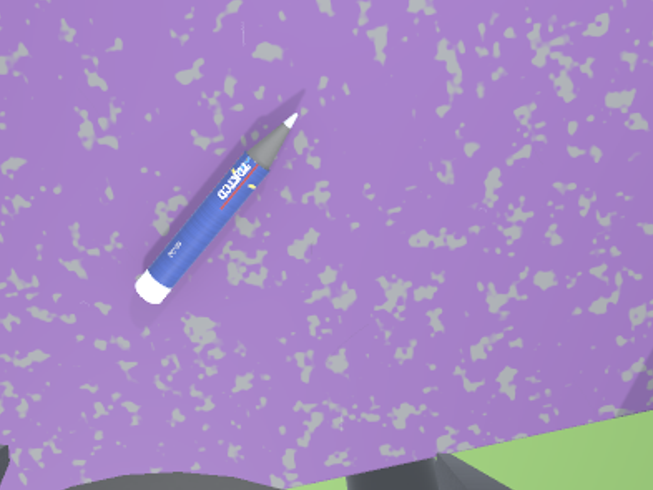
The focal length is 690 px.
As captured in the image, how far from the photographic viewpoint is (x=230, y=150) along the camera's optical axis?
305 millimetres

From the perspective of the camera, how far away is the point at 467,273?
12.85 inches

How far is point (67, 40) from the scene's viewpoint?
0.289m

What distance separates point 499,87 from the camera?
30.4 centimetres

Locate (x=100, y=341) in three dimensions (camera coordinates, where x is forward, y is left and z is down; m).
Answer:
(0.327, 0.109, 0.046)

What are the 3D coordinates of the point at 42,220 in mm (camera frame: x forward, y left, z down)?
(310, 130, -11)

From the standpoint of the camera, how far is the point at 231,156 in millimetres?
306

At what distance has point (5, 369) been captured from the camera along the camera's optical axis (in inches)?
12.93

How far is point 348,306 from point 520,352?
0.287 ft

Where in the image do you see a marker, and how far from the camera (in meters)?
(211, 215), 0.298 meters

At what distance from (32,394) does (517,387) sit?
23.8 centimetres

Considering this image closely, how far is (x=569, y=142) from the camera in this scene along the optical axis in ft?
1.024

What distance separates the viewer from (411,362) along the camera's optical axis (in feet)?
1.107
